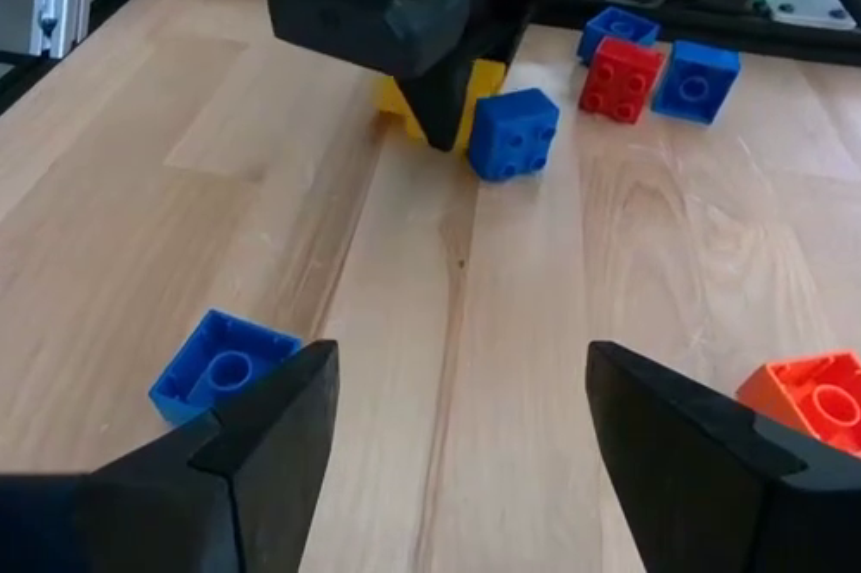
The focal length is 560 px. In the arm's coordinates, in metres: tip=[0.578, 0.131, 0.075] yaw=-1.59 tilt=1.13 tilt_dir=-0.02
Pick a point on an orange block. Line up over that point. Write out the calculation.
Orange block: at (830, 404)
Going straight down, the gripper lands at: (445, 502)
Offset right in the image ≈ 0.118 m
Offset up in the image ≈ 0.024 m
Image right, in the arm's axes = (cos(yaw), sin(yaw)) = (cos(-1.59), sin(-1.59)) = (-0.019, -1.000)
Image up, in the arm's axes = (-sin(yaw), cos(yaw)) = (1.000, -0.019)
Move = offset right * image right + offset up * image up = 0.118 * (-0.019, -1.000) + 0.024 * (1.000, -0.019) = (0.022, -0.118) m
Goal = tip + move = (0.578, 0.131) + (0.022, -0.118) = (0.600, 0.013) m
Distance to move = sqrt(0.022^2 + (-0.118)^2) = 0.120 m
Lined up before moving (within 0.02 m)? 0.120 >= 0.02, so no
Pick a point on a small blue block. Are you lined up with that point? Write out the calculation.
Small blue block: at (223, 363)
Going straight down, the gripper lands at: (445, 502)
Offset right in the image ≈ -0.065 m
Offset up in the image ≈ 0.031 m
Image right, in the arm's axes = (cos(yaw), sin(yaw)) = (cos(-1.59), sin(-1.59)) = (-0.019, -1.000)
Image up, in the arm's axes = (-sin(yaw), cos(yaw)) = (1.000, -0.019)
Move = offset right * image right + offset up * image up = -0.065 * (-0.019, -1.000) + 0.031 * (1.000, -0.019) = (0.032, 0.064) m
Goal = tip + move = (0.578, 0.131) + (0.032, 0.064) = (0.610, 0.195) m
Distance to move = sqrt(0.032^2 + 0.064^2) = 0.072 m
Lined up (within 0.02 m)? 0.072 >= 0.02, so no
